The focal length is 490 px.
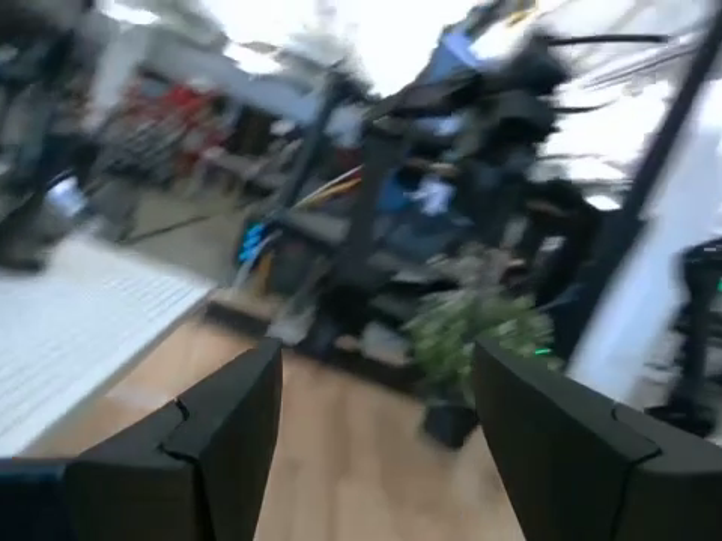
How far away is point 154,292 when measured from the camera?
40.5 centimetres

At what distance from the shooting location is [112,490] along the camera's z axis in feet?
0.129

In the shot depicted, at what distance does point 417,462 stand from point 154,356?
27.7 centimetres

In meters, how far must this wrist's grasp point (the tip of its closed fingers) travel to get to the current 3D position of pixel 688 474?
0.064

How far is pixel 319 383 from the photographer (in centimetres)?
54.9

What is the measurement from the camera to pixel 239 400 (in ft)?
0.243

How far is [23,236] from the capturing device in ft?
1.230

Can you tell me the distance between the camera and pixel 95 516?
3.7 centimetres

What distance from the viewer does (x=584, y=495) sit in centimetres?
6.9

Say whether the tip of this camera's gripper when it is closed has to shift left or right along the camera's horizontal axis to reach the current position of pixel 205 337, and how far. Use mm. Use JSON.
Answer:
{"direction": "left", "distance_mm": 177}

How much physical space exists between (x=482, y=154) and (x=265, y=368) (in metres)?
0.413

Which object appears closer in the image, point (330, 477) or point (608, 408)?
point (608, 408)

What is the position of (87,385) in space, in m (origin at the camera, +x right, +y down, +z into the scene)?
(-0.147, 0.062, 0.252)

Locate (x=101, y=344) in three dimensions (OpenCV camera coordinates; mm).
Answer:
(-162, 46, 293)

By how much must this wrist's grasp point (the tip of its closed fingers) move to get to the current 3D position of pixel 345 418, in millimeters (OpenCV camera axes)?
(-21, 134, 394)

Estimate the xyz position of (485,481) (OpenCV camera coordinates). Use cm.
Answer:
(12.7, 21.7, 50.4)

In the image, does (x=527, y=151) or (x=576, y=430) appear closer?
(x=576, y=430)

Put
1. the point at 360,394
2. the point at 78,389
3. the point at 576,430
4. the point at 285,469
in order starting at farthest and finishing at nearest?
the point at 360,394 > the point at 285,469 > the point at 78,389 > the point at 576,430

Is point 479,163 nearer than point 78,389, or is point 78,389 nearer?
point 78,389

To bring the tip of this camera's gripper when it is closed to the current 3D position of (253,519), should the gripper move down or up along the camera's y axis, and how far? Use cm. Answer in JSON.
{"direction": "down", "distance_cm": 2.3}

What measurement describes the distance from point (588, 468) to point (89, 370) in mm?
271

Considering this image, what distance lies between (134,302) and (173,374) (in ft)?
0.341

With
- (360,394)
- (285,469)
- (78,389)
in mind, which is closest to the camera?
(78,389)

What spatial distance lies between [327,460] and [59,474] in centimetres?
41.9

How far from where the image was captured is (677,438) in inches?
2.59

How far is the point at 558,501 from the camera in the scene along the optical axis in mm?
75

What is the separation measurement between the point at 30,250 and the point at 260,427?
379mm
